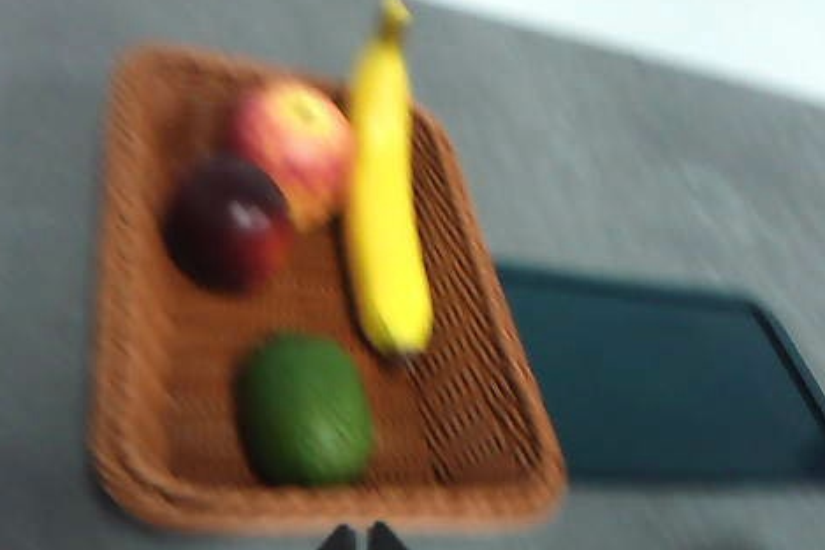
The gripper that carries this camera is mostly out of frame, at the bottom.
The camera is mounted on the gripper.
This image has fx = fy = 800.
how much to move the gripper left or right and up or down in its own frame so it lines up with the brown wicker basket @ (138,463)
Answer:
The gripper should go 3.1 inches to the left and 2.4 inches down.
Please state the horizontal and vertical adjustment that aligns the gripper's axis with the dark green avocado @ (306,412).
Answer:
The in-plane displacement from the gripper axis to the dark green avocado @ (306,412) amounts to 0.9 inches to the left and 2.5 inches down.
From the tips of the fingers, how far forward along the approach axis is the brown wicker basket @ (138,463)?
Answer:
Looks like 5.6 inches.
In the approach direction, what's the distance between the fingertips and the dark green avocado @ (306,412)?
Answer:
About 7.4 inches along the axis.
